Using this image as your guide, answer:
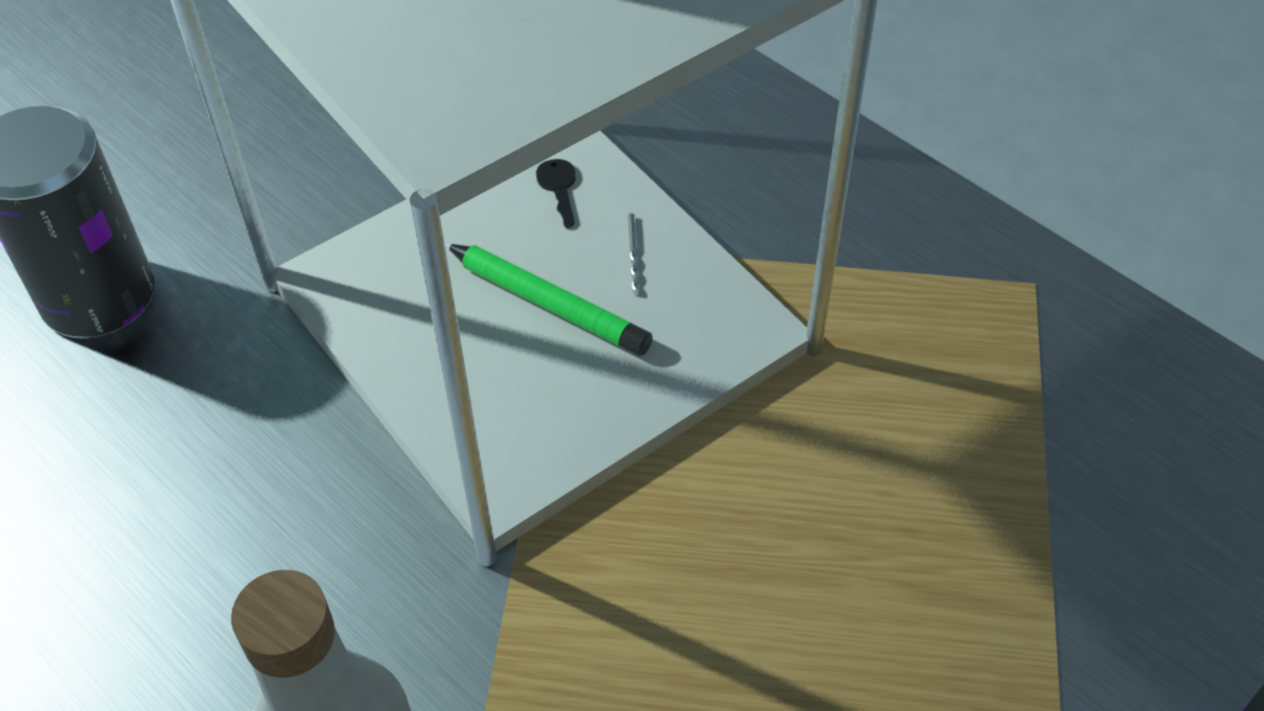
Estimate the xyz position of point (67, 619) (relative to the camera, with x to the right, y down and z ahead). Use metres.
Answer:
(-0.278, 0.130, 0.720)

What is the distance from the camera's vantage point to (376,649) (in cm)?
70.9

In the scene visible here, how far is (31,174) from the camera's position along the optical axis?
733mm

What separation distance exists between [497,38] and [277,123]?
1.279ft

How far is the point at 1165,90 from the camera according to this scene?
7.221 feet

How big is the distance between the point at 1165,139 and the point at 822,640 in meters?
1.651

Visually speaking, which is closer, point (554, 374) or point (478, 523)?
point (478, 523)

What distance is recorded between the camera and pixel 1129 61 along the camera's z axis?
224.0 cm

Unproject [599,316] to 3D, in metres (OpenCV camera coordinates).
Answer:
(-0.017, -0.021, 0.795)

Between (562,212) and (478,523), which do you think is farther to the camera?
(562,212)

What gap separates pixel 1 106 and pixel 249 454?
1.094 ft

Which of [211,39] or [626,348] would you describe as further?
[211,39]

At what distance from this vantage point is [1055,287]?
0.842 m

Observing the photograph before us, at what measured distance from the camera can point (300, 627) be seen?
1.517 ft

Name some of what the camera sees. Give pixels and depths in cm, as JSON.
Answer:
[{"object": "marker", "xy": [553, 298], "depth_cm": 80.4}, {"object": "can", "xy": [69, 225], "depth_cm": 75.3}]

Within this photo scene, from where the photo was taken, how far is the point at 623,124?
92.4 centimetres

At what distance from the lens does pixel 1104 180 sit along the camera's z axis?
6.859ft

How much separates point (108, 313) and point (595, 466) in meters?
0.288
